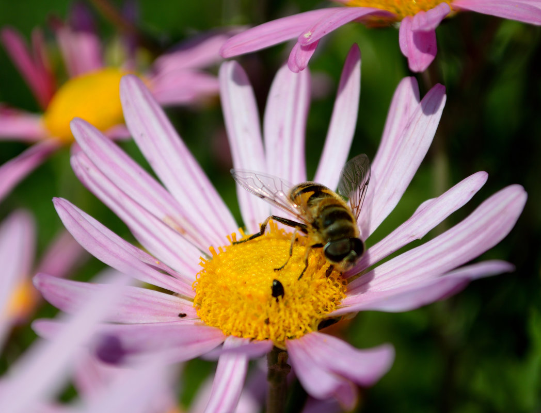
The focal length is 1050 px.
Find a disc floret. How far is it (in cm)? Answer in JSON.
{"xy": [263, 286], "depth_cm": 13.1}
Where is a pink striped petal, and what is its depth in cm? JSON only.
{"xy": [449, 245], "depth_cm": 11.9}
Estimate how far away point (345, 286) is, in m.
0.13
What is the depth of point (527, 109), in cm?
15.7
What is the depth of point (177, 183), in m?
0.15
